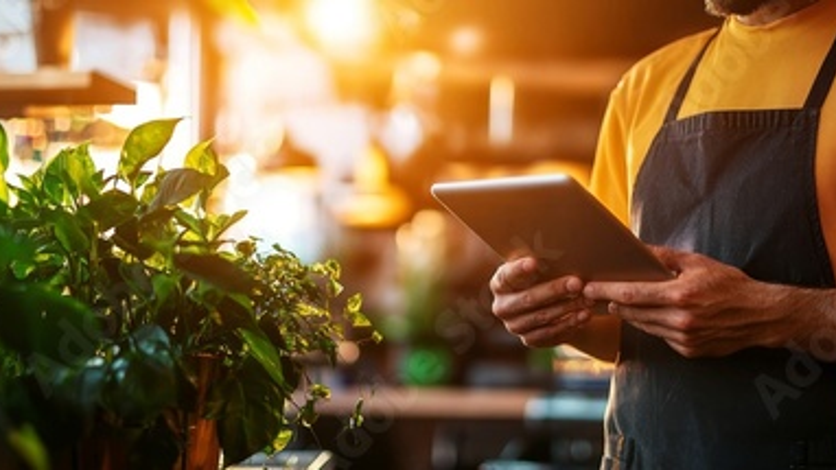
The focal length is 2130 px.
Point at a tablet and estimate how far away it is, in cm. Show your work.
Pixel: (550, 226)
Endpoints: (434, 184), (670, 274)
Span in pixels = sqrt((670 - 434)**2 + (274 - 184)**2) = 253 px
True span ~ 22.0 cm
Distance from the camera = focal length * true span / span in pixels = 2130 * 22.0 / 253 = 185.2 cm
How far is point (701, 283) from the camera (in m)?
1.837
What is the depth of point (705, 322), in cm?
184.5
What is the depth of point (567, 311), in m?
1.944
